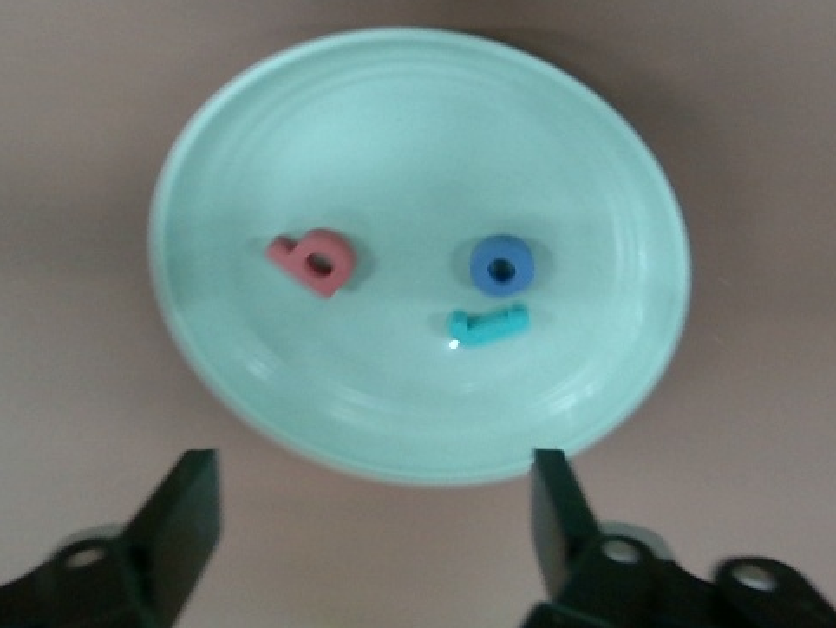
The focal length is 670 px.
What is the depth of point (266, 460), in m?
0.340
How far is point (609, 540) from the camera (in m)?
0.114
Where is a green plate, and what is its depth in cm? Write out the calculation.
Pixel: (378, 108)
Endpoints: (150, 227), (689, 286)
Span in the image = sqrt((689 - 150)**2 + (286 - 227)**2) = 542 px
Actual span ~ 19.5 cm
Depth = focal length * actual span / span in the image = 670 * 19.5 / 542 = 24.1 cm
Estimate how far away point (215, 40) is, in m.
0.241
